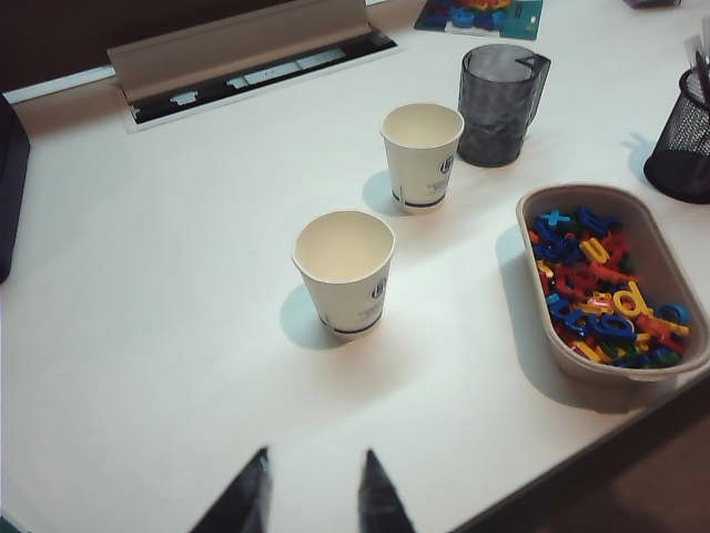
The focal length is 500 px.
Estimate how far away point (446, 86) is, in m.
0.653
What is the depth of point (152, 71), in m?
0.681
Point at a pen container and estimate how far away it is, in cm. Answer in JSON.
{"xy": [677, 169], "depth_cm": 48.5}
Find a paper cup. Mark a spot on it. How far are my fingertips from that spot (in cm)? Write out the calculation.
Where the fingertips would meet: at (315, 469), depth ≈ 9.5 cm
Paper cup: at (344, 250), depth ≈ 40.8 cm
Forward = object depth - fingertip depth = 40.8 - 9.5 = 31.3 cm
Right of the fingertips ≈ -0.7 cm
Down from the fingertips ≈ -5.2 cm
Distance = √(forward² + right² + down²) = √(31.3² + (-0.7)² + (-5.2)²) = 31.7 cm
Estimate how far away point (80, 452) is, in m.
0.361
